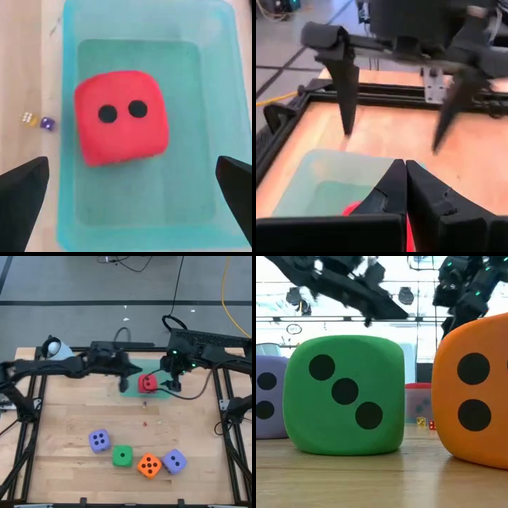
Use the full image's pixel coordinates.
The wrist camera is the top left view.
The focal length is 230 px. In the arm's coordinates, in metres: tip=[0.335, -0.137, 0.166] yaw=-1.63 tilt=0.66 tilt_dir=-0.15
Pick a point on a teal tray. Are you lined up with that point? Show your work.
Teal tray: pixel (220, 105)
Where the gripper would land if lowered vertically: (108, 184)
Offset right in the picture ≈ 0.148 m
Offset up in the picture ≈ 0.100 m
Picture right, in the arm's axes = (cos(yaw), sin(yaw)) = (cos(-1.63), sin(-1.63)) = (-0.059, -0.998)
Picture up, in the arm's axes = (-sin(yaw), cos(yaw)) = (0.998, -0.059)
Move = offset right × picture right + offset up × picture up = 0.148 × (-0.059, -0.998) + 0.100 × (0.998, -0.059) = (0.091, -0.154) m
Goal = tip + move = (0.335, -0.137) + (0.091, -0.154) = (0.426, -0.291) m
Length of the move = √(0.091² + (-0.154)²) = 0.179 m
Lined up (within 0.02 m)? 0.179 ≥ 0.02, so no
